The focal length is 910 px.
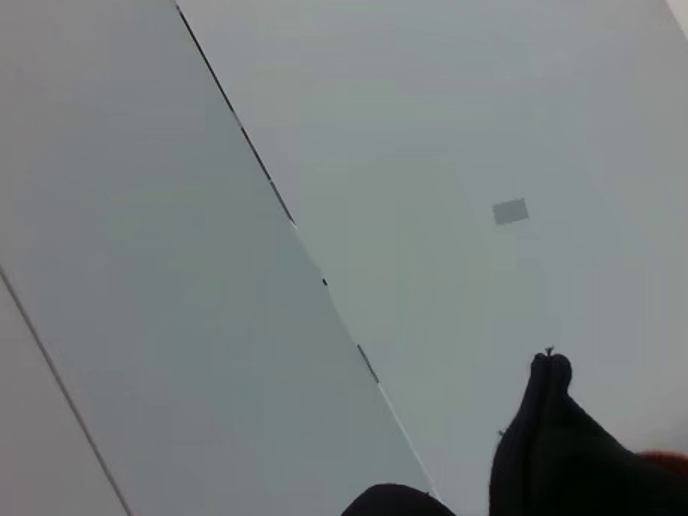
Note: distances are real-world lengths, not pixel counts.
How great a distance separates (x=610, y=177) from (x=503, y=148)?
0.331 feet

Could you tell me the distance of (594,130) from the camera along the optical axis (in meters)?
0.861

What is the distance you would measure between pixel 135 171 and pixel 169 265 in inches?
3.48

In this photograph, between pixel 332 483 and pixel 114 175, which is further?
pixel 332 483

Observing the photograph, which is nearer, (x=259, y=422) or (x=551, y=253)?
(x=259, y=422)

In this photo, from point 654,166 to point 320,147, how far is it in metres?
0.319

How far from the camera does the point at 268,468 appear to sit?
742 mm

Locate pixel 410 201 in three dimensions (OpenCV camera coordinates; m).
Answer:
(0.067, -0.057, 0.922)

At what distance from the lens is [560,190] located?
2.882 feet

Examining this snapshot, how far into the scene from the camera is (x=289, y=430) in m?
0.793

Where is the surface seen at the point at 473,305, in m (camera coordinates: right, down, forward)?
(0.129, 0.048, 0.923)

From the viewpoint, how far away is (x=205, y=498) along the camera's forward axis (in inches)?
25.97

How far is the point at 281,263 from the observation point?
0.907 metres

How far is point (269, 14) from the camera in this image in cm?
93.2

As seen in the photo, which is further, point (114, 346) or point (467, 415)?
point (467, 415)

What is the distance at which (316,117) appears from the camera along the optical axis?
3.072 feet

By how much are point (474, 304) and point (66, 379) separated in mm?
456

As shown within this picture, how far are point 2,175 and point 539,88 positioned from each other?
0.496 metres

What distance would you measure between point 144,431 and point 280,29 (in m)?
0.470

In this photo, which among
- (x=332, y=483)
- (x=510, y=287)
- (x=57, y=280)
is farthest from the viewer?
(x=510, y=287)

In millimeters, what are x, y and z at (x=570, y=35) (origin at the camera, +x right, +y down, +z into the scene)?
(207, -205, 853)

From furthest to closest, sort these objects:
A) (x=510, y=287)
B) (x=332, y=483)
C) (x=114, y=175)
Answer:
(x=510, y=287), (x=332, y=483), (x=114, y=175)

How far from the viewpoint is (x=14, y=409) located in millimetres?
544
